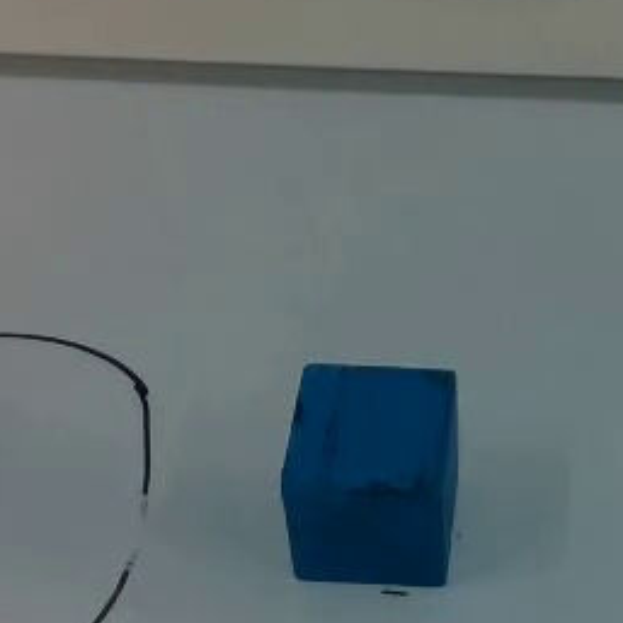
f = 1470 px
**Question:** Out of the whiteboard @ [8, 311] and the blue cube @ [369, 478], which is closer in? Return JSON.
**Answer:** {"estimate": "blue cube"}

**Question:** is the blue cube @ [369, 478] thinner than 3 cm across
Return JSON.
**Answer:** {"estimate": false}

